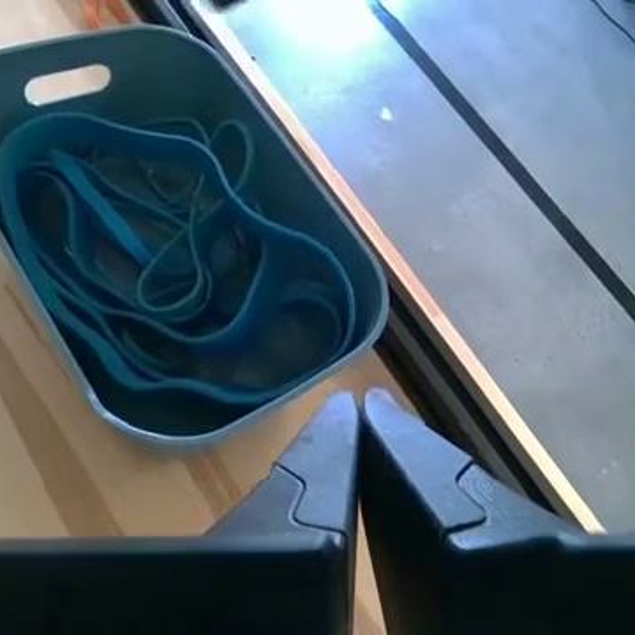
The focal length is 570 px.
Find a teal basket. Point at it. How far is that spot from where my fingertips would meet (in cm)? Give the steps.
Where the fingertips would meet: at (364, 416), depth ≈ 10.9 cm
Teal basket: at (175, 85), depth ≈ 23.4 cm
Forward = object depth − fingertip depth = 23.4 − 10.9 = 12.5 cm
Right of the fingertips ≈ -6.5 cm
Down from the fingertips ≈ -11.4 cm
Total distance = √(forward² + right² + down²) = √(12.5² + (-6.5)² + (-11.4)²) = 18.1 cm
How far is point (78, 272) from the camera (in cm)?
21.3
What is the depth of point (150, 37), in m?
0.220
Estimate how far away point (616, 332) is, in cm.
152.6
